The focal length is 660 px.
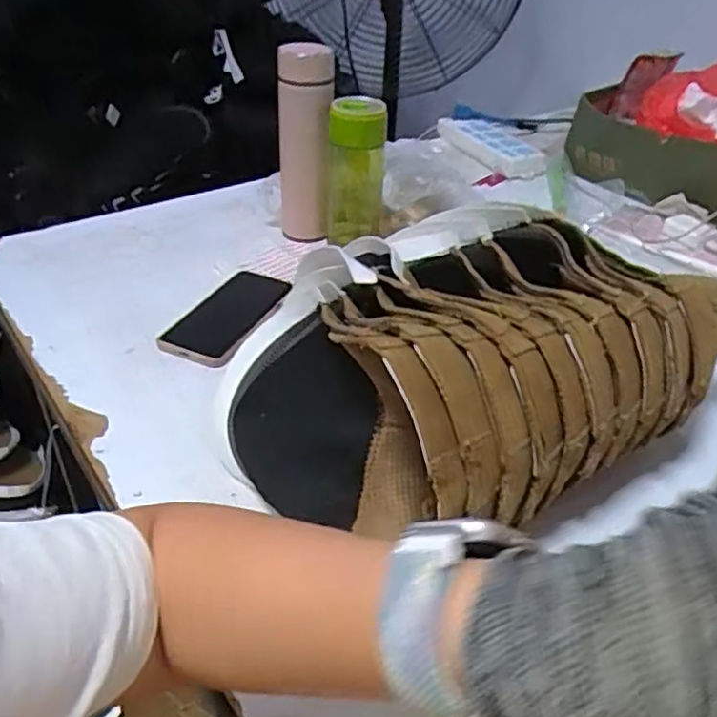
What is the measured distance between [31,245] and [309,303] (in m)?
0.52

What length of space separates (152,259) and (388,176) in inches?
13.13

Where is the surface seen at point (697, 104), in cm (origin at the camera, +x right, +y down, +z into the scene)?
(47.7, -35.7, 92.3)

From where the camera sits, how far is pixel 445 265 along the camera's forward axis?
0.52 meters

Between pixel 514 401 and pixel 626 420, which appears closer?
pixel 514 401

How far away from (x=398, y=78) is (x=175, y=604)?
4.945 feet

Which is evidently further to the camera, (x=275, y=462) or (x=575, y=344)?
(x=275, y=462)

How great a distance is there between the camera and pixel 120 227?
2.924 feet

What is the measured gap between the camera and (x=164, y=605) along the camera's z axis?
307mm

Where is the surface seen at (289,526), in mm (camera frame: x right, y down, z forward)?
(-32, 78, 302)

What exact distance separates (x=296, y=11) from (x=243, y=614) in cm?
151.5

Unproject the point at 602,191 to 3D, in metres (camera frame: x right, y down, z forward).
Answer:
(0.346, -0.238, 0.932)

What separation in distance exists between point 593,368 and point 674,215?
0.62m

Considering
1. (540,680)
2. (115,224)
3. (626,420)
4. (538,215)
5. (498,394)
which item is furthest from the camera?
(115,224)

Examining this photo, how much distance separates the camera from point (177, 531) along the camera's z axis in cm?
32.3

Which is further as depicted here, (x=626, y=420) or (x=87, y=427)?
(x=87, y=427)

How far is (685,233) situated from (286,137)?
556 millimetres

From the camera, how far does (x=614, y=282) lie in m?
0.49

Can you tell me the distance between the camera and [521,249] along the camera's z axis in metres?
0.54

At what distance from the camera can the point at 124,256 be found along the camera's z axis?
0.86 meters

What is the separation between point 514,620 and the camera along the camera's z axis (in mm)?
186

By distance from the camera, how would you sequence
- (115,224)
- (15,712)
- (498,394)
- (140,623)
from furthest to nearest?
1. (115,224)
2. (498,394)
3. (140,623)
4. (15,712)

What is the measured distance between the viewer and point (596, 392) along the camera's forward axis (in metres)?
0.44
